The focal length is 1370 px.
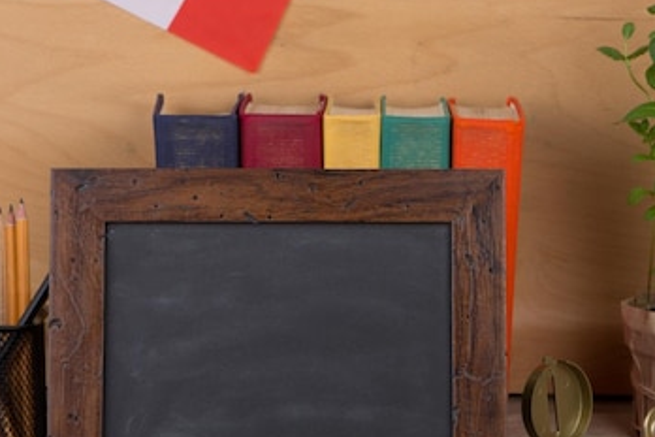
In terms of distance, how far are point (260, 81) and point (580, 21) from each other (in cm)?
31

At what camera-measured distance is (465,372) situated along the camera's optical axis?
36.5 inches

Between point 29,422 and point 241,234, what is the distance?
0.75 feet

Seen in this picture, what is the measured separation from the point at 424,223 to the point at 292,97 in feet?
1.25

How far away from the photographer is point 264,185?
95 centimetres

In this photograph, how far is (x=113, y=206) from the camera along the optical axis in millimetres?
943

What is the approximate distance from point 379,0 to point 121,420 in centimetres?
52

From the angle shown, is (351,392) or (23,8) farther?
(23,8)

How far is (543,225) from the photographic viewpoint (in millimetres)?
1299

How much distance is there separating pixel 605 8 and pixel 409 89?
0.65ft

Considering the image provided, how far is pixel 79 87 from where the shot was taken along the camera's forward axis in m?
1.30

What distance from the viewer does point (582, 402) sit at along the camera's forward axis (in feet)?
3.53

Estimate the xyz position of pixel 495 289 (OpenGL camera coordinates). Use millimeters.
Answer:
(115, -48, -934)

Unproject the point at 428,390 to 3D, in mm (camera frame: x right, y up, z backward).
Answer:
(68, -117, -930)

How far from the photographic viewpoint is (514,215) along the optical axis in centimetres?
121

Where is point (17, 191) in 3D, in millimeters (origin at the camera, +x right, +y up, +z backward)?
(-294, 26, -1311)

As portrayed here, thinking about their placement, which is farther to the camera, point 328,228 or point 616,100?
point 616,100

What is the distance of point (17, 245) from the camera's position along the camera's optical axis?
1063 millimetres

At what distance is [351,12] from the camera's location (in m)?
1.28

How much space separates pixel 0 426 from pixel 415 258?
334mm

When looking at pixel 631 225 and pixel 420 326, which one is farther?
pixel 631 225
